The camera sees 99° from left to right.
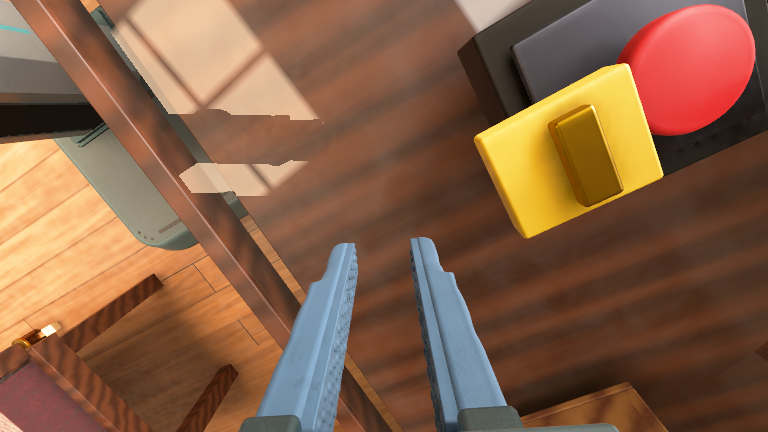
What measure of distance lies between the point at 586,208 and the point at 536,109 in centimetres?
4.8

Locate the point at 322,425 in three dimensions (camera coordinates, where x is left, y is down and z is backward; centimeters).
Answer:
(1.4, 4.7, -7.4)

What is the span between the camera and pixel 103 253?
1.254m

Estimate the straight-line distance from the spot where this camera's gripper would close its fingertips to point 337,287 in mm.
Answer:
46

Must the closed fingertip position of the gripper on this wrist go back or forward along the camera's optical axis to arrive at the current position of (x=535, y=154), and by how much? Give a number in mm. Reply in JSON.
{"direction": "back", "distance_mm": 32}

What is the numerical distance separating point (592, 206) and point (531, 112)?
1.91 inches

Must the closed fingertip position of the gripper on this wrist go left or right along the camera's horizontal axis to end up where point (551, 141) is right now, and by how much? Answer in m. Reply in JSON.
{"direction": "right", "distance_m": 0.067}

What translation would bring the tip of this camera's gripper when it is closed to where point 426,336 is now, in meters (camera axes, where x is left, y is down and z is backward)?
(-0.013, 0.016, 0.067)

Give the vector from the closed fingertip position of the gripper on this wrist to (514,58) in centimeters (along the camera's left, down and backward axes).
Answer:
(-7.3, -10.8, -1.8)

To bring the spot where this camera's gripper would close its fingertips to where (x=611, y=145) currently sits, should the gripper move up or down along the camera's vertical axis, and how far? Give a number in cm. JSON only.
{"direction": "up", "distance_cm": 4.8}

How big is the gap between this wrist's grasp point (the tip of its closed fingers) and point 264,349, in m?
1.392

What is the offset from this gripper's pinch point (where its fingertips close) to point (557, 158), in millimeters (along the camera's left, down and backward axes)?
(-71, -43, 32)

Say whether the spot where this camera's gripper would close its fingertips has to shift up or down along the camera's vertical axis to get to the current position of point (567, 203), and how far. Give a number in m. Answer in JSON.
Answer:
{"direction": "up", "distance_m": 0.025}

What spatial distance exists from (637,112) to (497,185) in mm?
57

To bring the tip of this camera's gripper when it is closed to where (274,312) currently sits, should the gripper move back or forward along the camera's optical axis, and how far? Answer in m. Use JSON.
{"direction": "forward", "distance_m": 0.155}

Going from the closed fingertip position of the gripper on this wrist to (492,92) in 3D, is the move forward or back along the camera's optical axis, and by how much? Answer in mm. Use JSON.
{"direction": "forward", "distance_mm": 34}

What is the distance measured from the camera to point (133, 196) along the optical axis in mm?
888

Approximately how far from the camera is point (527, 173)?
0.138m

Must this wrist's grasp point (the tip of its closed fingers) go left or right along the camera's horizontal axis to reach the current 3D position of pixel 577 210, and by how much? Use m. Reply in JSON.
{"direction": "right", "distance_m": 0.083}

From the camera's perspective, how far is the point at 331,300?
0.378 ft
